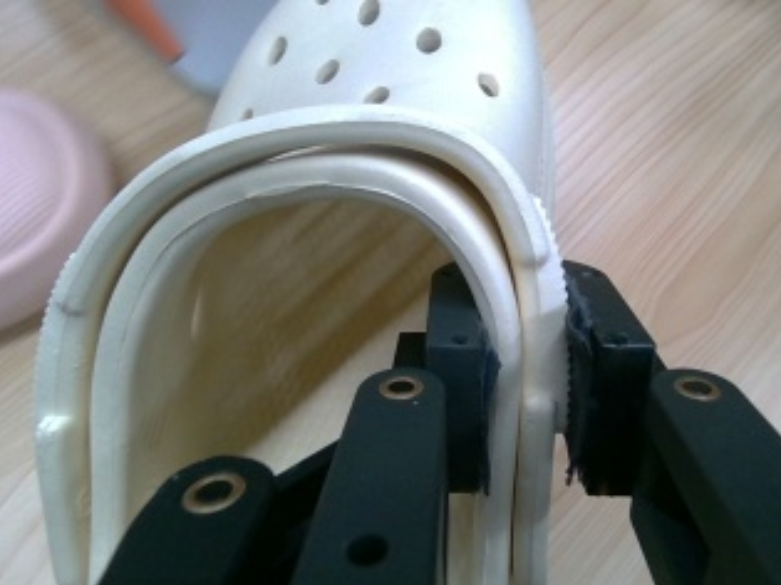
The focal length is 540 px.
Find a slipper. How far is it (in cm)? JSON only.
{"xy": [251, 340], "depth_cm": 19.2}
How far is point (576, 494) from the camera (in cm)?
19.7
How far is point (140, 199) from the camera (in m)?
0.087
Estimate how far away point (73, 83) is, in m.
0.224
